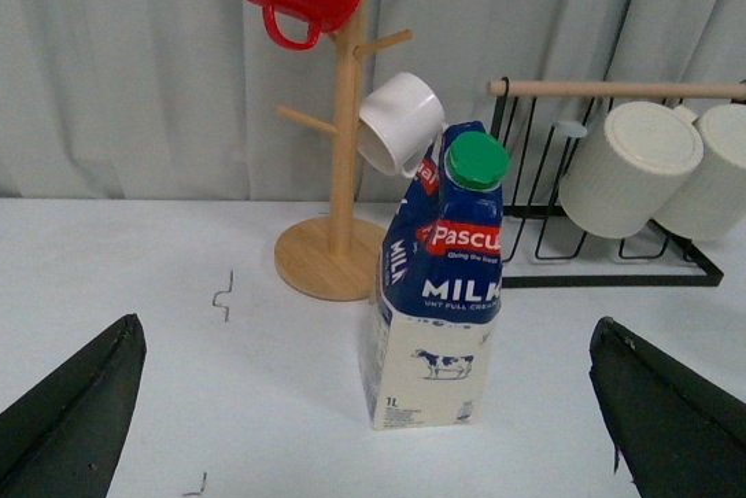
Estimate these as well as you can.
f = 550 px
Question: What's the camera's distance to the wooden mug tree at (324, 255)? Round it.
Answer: 0.53 metres

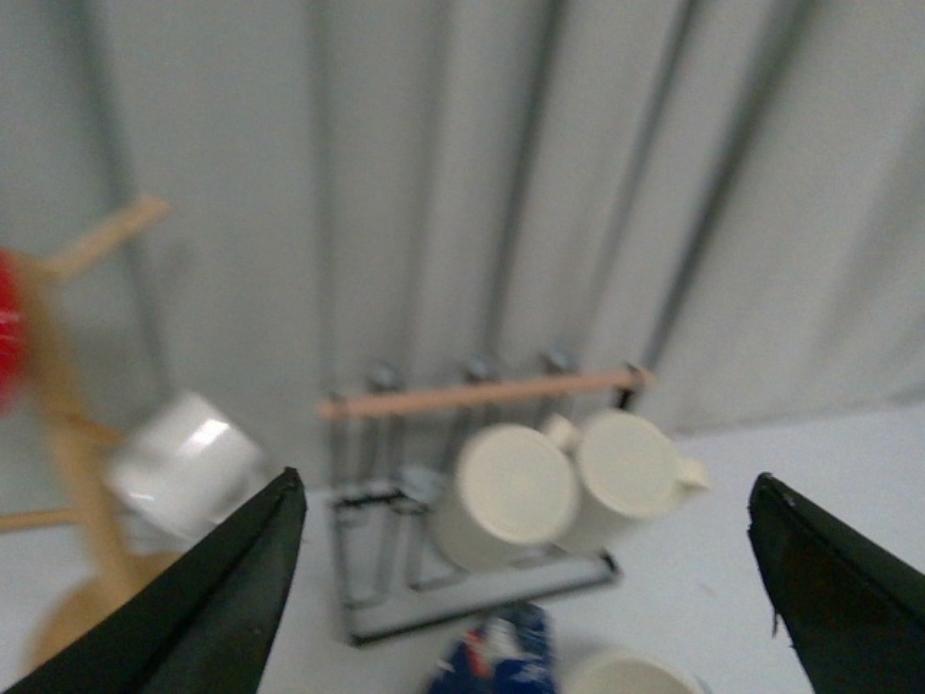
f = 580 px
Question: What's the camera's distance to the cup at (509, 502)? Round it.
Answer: 0.34 metres

